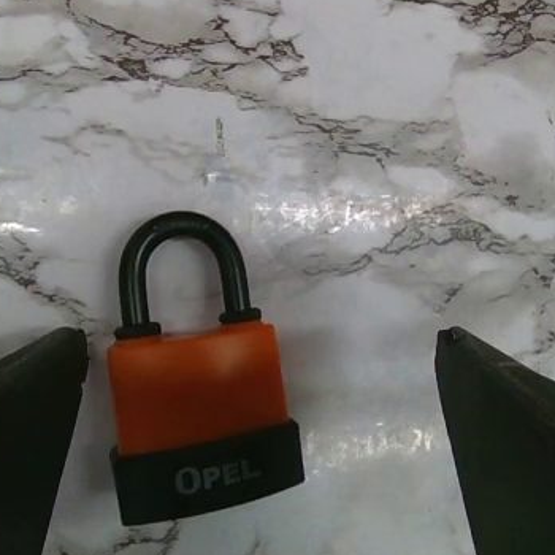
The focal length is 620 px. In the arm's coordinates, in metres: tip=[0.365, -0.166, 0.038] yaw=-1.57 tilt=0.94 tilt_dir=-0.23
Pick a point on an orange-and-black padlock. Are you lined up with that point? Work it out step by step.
Orange-and-black padlock: at (208, 433)
Going straight down, the gripper lands at: (250, 341)
Gap right in the image ≈ -0.012 m
Gap up in the image ≈ -0.022 m
Image right, in the arm's axes = (cos(yaw), sin(yaw)) = (cos(-1.57), sin(-1.57)) = (0.001, -1.000)
Image up, in the arm's axes = (-sin(yaw), cos(yaw)) = (1.000, 0.001)
Move = gap right × image right + gap up × image up = -0.012 × (0.001, -1.000) + (-0.022) × (1.000, 0.001) = (-0.022, 0.012) m
Goal = tip + move = (0.365, -0.166) + (-0.022, 0.012) = (0.343, -0.154) m
Length of the move = √((-0.022)² + 0.012²) = 0.025 m
Lined up (within 0.02 m)? 0.025 ≥ 0.02, so no
